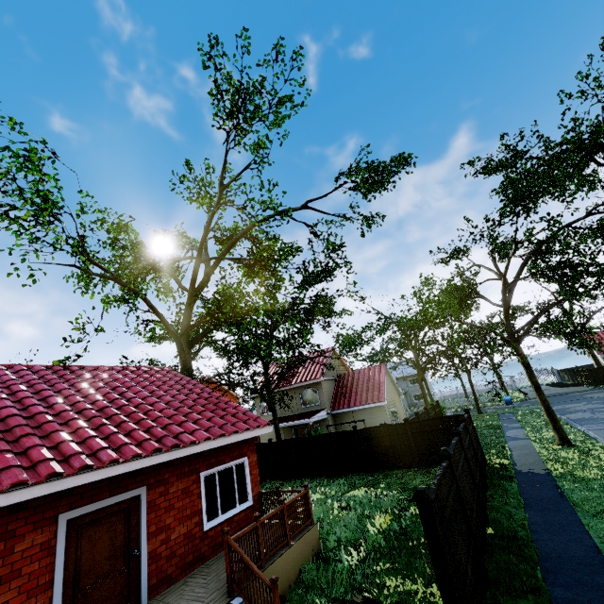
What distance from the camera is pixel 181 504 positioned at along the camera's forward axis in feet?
25.7

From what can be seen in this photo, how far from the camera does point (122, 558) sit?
6.44 m

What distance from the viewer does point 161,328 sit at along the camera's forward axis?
1335 centimetres

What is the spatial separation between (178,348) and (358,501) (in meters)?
13.9

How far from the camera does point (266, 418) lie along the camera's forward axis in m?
30.6

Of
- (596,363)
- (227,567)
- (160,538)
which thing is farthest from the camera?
(596,363)

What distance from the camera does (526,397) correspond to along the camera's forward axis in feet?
135

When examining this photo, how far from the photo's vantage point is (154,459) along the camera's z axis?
6.99 m

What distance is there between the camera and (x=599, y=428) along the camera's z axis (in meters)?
17.7

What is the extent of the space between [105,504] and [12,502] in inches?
75.7

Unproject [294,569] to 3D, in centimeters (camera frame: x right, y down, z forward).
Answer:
(-18, 684, 772)

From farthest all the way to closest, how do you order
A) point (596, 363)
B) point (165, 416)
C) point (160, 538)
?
point (596, 363) > point (165, 416) > point (160, 538)

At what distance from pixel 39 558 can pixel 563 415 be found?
31.7m

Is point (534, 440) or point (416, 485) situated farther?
point (534, 440)

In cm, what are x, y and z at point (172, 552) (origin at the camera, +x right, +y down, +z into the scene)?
(-312, 602, 726)

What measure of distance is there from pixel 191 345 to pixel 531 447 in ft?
69.3

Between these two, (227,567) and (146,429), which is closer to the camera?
(227,567)

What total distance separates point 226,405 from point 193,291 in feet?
41.8

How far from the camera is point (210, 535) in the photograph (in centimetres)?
823

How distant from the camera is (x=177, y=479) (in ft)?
26.1

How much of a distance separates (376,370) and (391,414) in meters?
4.27

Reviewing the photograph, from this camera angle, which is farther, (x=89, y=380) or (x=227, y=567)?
(x=89, y=380)

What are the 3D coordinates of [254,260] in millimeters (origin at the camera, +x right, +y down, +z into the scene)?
(-3817, -3364, 24188)
